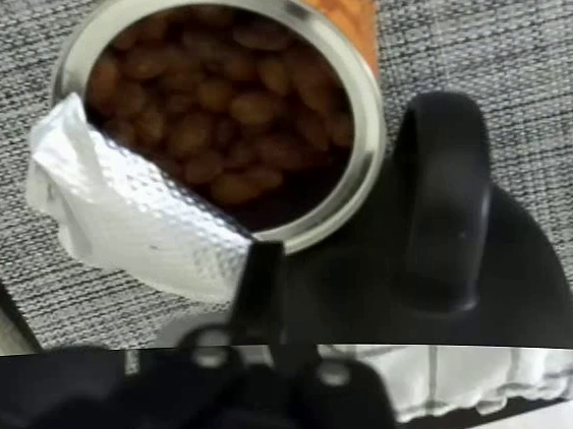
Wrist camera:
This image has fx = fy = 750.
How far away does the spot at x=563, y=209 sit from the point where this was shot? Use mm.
271
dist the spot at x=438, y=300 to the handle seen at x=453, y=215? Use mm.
24
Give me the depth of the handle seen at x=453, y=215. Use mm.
177
